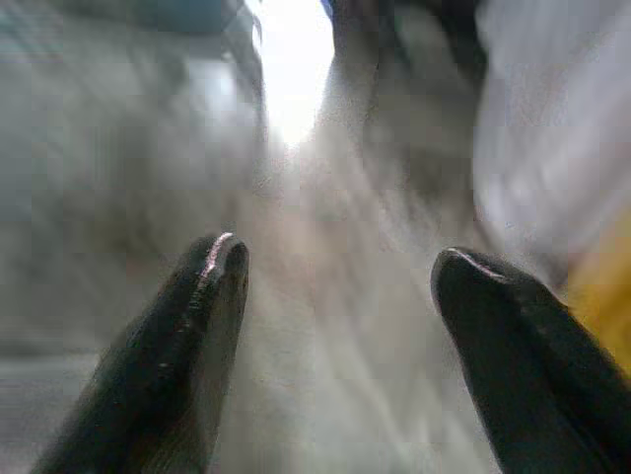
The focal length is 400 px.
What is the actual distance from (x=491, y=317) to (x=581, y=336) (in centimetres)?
1.6

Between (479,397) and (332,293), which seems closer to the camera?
(479,397)

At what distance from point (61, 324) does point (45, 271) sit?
0.470 ft

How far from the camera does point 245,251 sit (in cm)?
10.1

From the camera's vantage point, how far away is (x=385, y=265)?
1.027m

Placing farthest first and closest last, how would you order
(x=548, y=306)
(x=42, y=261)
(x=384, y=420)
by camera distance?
(x=42, y=261) > (x=384, y=420) > (x=548, y=306)

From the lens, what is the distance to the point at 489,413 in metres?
0.076

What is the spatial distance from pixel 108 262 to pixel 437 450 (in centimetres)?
82.2

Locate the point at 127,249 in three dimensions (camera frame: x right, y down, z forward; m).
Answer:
(-0.473, 0.035, 0.972)

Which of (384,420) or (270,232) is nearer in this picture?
(384,420)

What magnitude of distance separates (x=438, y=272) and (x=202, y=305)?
0.066 metres

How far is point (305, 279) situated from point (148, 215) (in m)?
0.452

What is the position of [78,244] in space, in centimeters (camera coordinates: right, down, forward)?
(-59.1, 2.3, 96.7)

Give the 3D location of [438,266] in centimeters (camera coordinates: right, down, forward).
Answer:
(3.3, 0.9, 11.3)

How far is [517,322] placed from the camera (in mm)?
68

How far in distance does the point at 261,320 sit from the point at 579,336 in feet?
2.823

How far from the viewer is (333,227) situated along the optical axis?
1104mm

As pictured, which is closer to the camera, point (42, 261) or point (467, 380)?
point (467, 380)

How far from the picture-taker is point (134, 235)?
1000 mm

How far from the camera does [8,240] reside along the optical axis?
952 mm

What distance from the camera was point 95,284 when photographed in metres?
0.910

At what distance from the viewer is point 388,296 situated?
3.158ft

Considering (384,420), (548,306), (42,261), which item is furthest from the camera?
(42,261)
